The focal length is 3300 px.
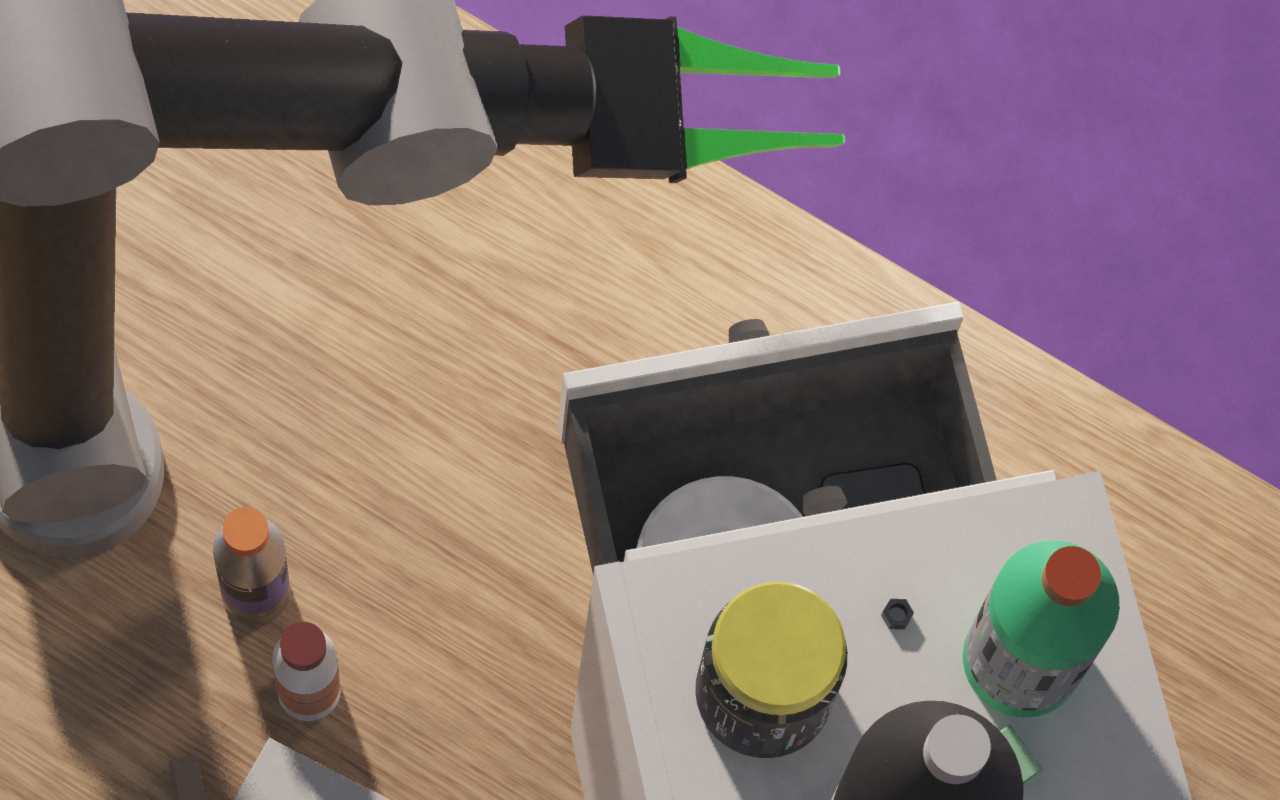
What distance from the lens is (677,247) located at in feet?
7.871

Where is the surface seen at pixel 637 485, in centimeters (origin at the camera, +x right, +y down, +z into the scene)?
(-0.2, 5.7, 218.8)

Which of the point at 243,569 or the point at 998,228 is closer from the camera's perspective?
the point at 243,569

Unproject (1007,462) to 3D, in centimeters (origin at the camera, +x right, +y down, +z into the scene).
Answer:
(26.2, 4.5, 235.5)

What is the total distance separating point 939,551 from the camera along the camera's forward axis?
6.350 feet

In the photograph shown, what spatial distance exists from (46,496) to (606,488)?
14.61 inches

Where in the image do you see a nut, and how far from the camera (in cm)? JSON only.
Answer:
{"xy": [901, 605], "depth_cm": 191.6}

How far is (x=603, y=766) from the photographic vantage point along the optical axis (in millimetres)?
2080

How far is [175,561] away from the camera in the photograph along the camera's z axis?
229.3 centimetres

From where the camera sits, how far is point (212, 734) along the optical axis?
2.251 meters

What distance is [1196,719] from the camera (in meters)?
2.295

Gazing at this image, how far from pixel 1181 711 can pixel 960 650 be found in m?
0.432

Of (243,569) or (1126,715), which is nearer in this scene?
(1126,715)

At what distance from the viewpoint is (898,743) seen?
63.65 inches

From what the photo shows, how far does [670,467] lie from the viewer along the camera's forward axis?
2.193 m

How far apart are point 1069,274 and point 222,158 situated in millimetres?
1067

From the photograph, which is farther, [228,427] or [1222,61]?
[1222,61]

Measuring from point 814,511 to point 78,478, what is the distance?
505 mm
